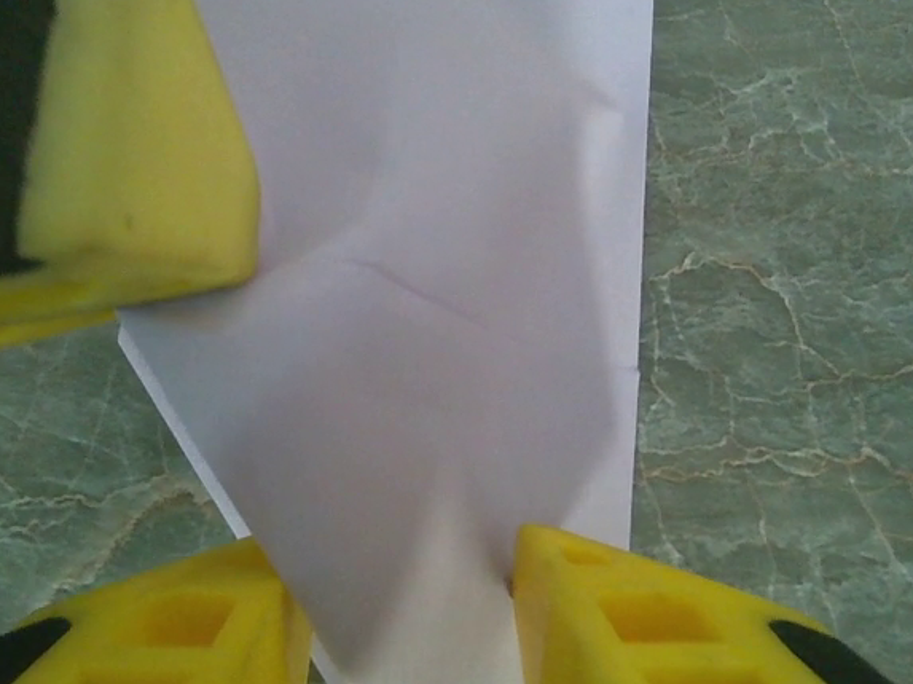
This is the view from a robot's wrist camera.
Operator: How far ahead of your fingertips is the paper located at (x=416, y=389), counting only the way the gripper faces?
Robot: 2.3 cm
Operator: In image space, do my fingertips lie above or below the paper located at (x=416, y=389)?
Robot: below
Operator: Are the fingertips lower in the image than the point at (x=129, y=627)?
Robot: no
